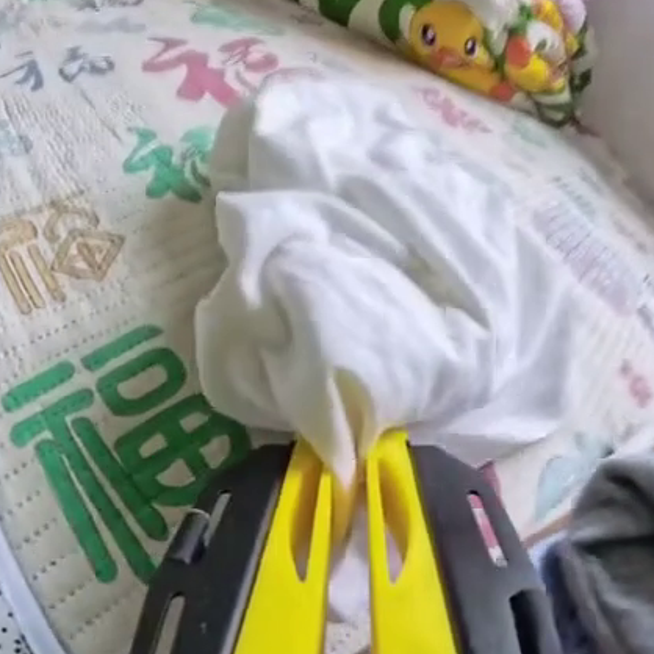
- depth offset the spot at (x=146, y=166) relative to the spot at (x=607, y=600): 0.20 metres
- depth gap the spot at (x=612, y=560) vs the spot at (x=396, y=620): 0.03 metres
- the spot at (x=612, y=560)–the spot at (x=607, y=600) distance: 0.01 metres
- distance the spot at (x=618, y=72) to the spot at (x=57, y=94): 1.23 metres
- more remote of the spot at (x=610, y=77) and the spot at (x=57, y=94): the spot at (x=610, y=77)
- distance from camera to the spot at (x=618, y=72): 0.91 metres
